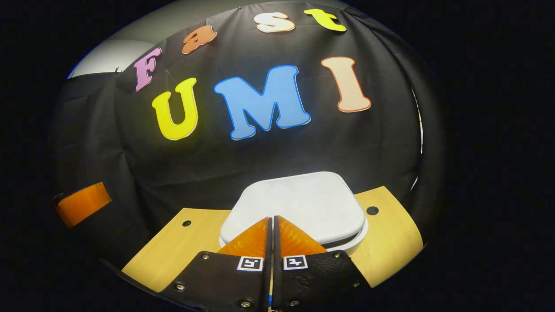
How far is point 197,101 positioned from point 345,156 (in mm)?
687

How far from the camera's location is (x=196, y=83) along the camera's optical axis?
461mm

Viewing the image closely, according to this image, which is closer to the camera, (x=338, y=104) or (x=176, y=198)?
(x=338, y=104)

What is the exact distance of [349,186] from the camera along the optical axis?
601 millimetres

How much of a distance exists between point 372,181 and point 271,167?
511 mm

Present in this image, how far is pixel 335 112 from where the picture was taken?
1.647ft

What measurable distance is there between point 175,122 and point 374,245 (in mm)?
949

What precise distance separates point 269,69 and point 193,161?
0.552 metres

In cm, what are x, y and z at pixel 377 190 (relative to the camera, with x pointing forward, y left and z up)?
(53.7, -48.4, -18.7)

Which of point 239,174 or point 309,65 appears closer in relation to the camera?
point 309,65

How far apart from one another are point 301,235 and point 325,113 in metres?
0.512

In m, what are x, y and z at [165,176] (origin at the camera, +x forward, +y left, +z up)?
(0.593, 0.619, -0.124)

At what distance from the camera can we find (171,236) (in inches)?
15.30

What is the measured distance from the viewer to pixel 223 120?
0.518 metres

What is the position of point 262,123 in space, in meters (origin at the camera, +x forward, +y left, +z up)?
(0.523, 0.057, 0.139)

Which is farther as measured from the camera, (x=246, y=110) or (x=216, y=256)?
(x=246, y=110)

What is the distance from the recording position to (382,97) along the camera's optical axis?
455mm

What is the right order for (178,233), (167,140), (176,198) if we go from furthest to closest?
(176,198)
(167,140)
(178,233)

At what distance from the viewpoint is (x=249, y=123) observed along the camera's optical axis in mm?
522

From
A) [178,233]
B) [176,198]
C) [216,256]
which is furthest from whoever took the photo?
[176,198]

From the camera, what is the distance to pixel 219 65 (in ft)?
1.438

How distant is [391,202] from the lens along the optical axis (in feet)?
1.395

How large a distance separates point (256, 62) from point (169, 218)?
1128 millimetres
